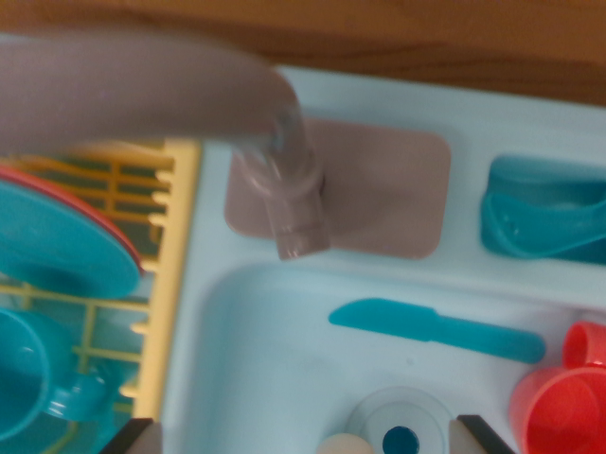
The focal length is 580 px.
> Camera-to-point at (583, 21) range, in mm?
338
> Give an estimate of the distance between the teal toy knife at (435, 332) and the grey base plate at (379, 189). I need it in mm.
106
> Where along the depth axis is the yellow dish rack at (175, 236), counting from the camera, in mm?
229
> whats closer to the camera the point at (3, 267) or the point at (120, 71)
point at (120, 71)
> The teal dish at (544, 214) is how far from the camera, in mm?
247
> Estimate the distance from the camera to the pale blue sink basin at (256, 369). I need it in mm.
296
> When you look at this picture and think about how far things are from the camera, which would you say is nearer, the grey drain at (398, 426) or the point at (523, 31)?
grey drain at (398, 426)
